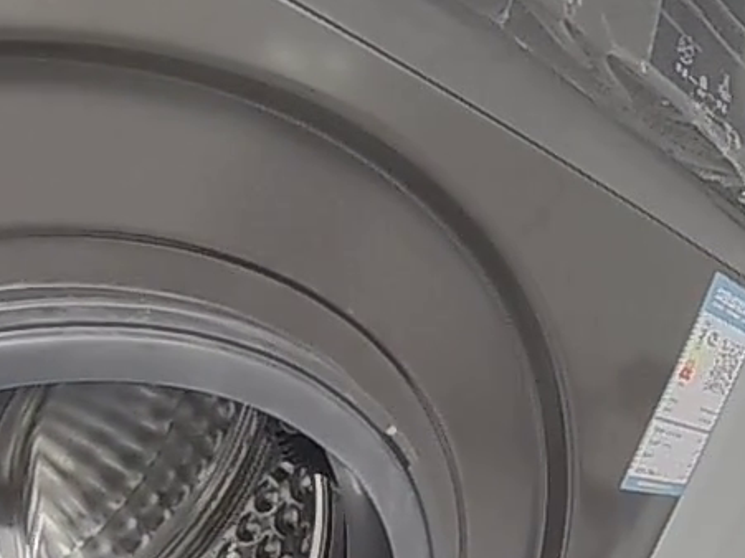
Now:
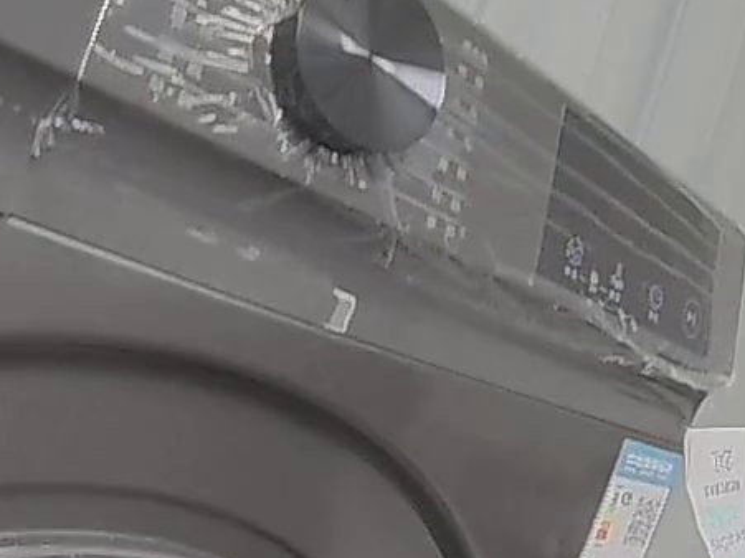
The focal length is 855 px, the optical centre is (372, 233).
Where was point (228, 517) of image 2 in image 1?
[314, 293]
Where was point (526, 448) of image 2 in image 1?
[624, 258]
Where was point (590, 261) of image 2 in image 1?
[700, 64]
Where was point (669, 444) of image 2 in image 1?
out of view
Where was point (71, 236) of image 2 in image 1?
out of view
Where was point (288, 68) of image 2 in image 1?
out of view
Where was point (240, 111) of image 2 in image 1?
out of view
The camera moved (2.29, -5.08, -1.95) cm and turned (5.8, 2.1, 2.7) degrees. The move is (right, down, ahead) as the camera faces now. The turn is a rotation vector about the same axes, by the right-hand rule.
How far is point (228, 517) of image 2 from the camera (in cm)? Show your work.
In image 1: (314, 293)
Lens distortion: too large to triangulate
Estimated depth ≈ 28.4 cm
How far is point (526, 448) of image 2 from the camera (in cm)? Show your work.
In image 1: (624, 258)
Lens distortion: small
With the camera's turn undone = (624, 258) rotated by (-5.8, -2.1, -2.7) degrees = (595, 333)
Disparity in y = 333 - 448 = -115 px
Pixels from centre = 333 - 233 = 100 px
Depth = (focal length · move down - pixels from centre · move ahead) / disparity = (855 · (-5.08) - 100 · (-1.95)) / (-115) = (-4343.4 - (-195)) / (-115) = -4148.4 / (-115) = 36.1 cm
